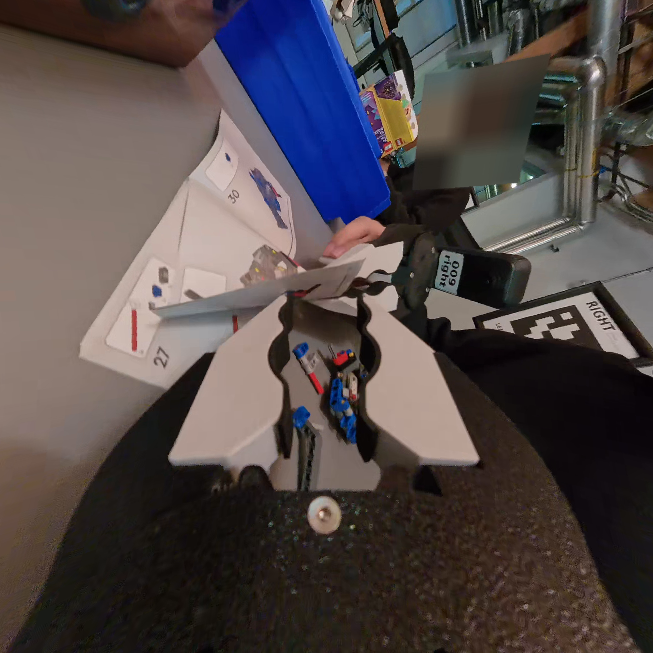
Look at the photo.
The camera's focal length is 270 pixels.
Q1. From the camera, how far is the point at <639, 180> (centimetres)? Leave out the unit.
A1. 288.1

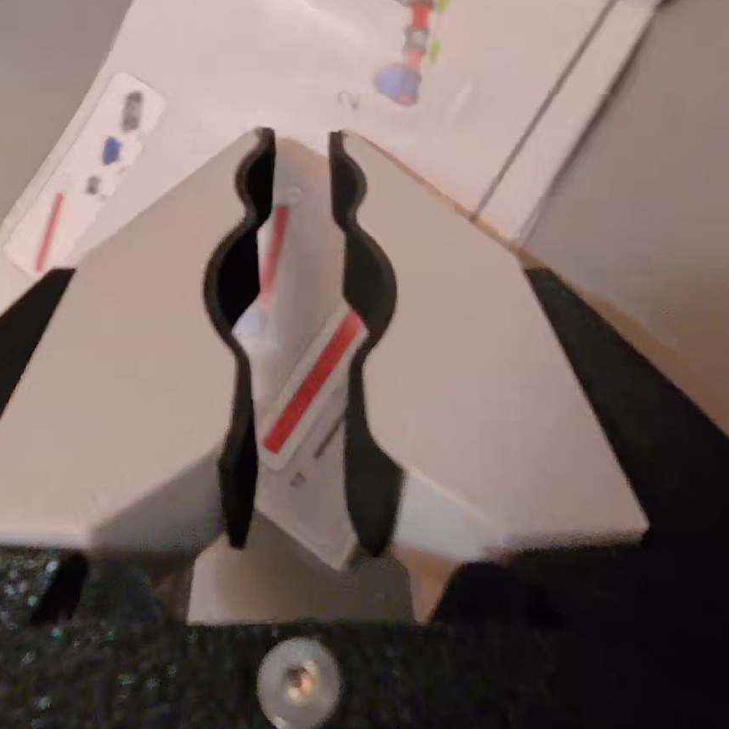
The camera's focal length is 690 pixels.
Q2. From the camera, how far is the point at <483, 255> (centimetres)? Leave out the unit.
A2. 9.9

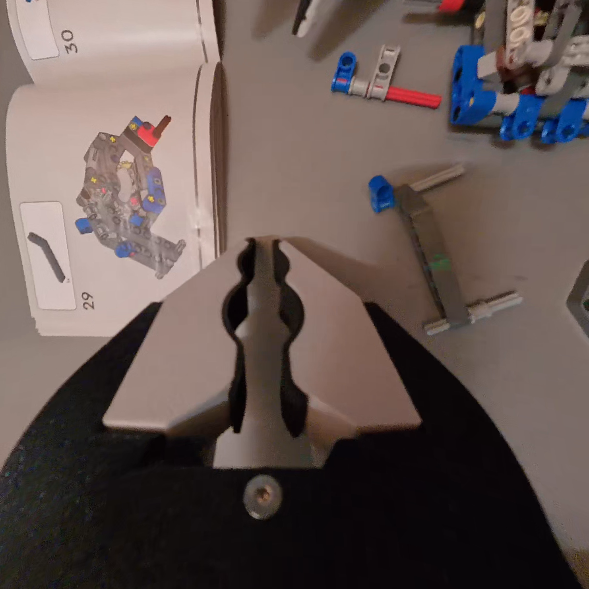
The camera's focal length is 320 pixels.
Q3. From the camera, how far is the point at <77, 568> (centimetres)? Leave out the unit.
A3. 4.2

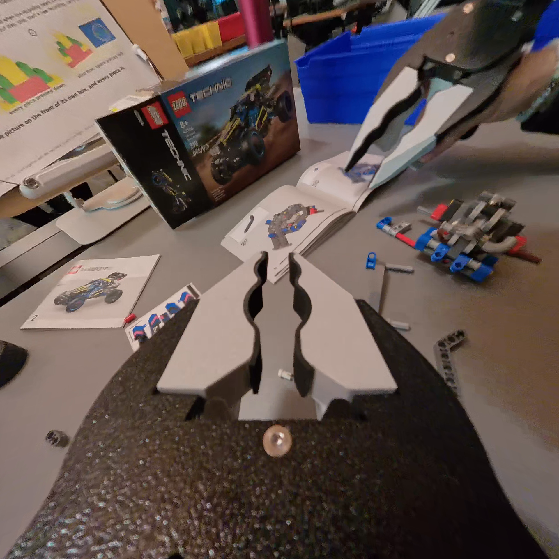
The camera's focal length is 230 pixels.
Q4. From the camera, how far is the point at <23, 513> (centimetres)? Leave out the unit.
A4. 15.6

